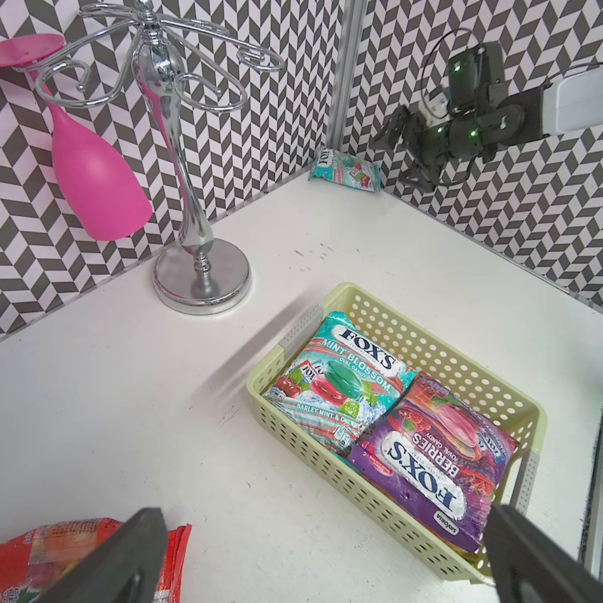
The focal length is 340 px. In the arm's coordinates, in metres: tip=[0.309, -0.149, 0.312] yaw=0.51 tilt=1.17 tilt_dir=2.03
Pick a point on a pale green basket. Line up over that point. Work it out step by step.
Pale green basket: at (516, 413)
Spot straight below the gripper: (272, 593)
Gap right in the picture ≈ 0.285 m
Gap up in the picture ≈ 0.163 m
Picture right, in the arm's axes = (cos(yaw), sin(yaw)) = (cos(0.51), sin(0.51)) = (0.873, 0.488)
Picture up, in the arm's axes = (-sin(yaw), cos(yaw)) = (-0.488, 0.873)
Move = gap right × picture right + gap up × picture up = 0.285 × (0.873, 0.488) + 0.163 × (-0.488, 0.873) = (0.169, 0.281) m
New position = tip + move = (0.309, -0.149) + (0.169, 0.281) = (0.478, 0.132) m
Length of the move = √(0.169² + 0.281²) = 0.328 m
Lined up to begin with (within 0.02 m)? 0.328 ≥ 0.02, so no
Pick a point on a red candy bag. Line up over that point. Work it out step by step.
Red candy bag: at (7, 574)
Spot straight below the gripper: (272, 593)
Gap right in the picture ≈ -0.208 m
Gap up in the picture ≈ 0.007 m
Picture right, in the arm's axes = (cos(yaw), sin(yaw)) = (cos(0.51), sin(0.51)) = (0.873, 0.488)
Picture up, in the arm's axes = (-sin(yaw), cos(yaw)) = (-0.488, 0.873)
Move = gap right × picture right + gap up × picture up = -0.208 × (0.873, 0.488) + 0.007 × (-0.488, 0.873) = (-0.185, -0.095) m
New position = tip + move = (0.309, -0.149) + (-0.185, -0.095) = (0.124, -0.244) m
Length of the move = √((-0.185)² + (-0.095)²) = 0.208 m
Lined up to begin with (within 0.02 m)? 0.208 ≥ 0.02, so no
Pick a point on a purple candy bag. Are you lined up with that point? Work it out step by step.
Purple candy bag: at (436, 453)
Spot straight below the gripper: (272, 593)
Gap right in the picture ≈ 0.159 m
Gap up in the picture ≈ 0.105 m
Picture right, in the arm's axes = (cos(yaw), sin(yaw)) = (cos(0.51), sin(0.51)) = (0.873, 0.488)
Picture up, in the arm's axes = (-sin(yaw), cos(yaw)) = (-0.488, 0.873)
Move = gap right × picture right + gap up × picture up = 0.159 × (0.873, 0.488) + 0.105 × (-0.488, 0.873) = (0.088, 0.169) m
New position = tip + move = (0.309, -0.149) + (0.088, 0.169) = (0.397, 0.020) m
Length of the move = √(0.088² + 0.169²) = 0.191 m
Lined up (within 0.02 m)? 0.191 ≥ 0.02, so no
